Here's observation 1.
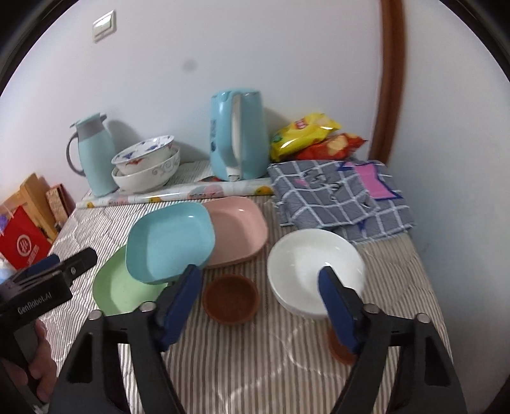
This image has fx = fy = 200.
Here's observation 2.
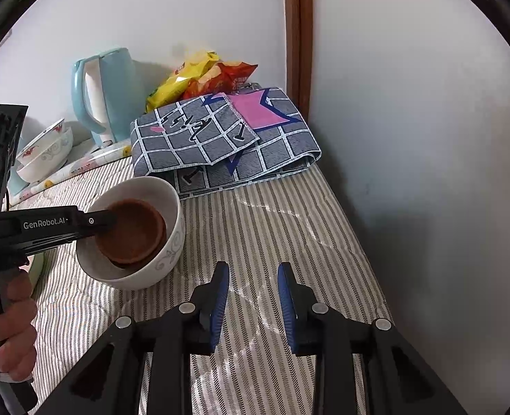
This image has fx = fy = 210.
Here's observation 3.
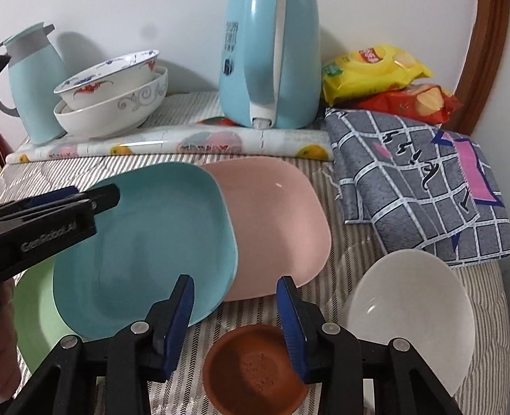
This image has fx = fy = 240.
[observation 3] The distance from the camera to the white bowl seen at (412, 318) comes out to 16.0cm.
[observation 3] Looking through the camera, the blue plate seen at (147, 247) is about 17.2cm away.
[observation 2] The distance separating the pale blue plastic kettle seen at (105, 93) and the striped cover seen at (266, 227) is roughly 37.7cm.
